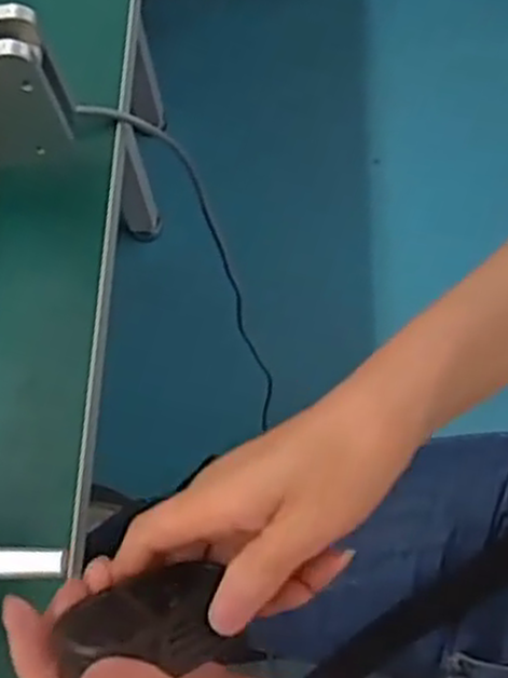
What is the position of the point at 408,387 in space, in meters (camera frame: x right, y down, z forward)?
(0.059, 0.018, 0.316)

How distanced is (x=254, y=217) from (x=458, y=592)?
1074mm

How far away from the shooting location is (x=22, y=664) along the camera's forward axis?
0.920ft

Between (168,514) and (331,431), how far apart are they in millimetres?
69

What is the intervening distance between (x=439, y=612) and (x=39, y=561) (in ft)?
1.165

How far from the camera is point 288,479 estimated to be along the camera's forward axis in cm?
30.3

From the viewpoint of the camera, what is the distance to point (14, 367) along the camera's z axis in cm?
45.2

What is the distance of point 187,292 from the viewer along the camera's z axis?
138.5cm

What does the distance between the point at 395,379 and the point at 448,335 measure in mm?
33

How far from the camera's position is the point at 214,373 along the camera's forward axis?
1484 millimetres

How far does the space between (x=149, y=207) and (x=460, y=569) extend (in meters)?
0.852

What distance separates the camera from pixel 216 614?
302 millimetres

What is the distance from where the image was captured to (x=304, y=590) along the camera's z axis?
333 millimetres

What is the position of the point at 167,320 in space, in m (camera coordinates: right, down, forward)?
(-0.146, -0.033, 1.407)

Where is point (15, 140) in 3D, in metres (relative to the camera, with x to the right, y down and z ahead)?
(-0.128, -0.107, 0.444)

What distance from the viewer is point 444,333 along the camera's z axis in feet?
1.089

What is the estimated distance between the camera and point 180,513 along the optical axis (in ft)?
1.021

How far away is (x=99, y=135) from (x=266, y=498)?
0.957 ft
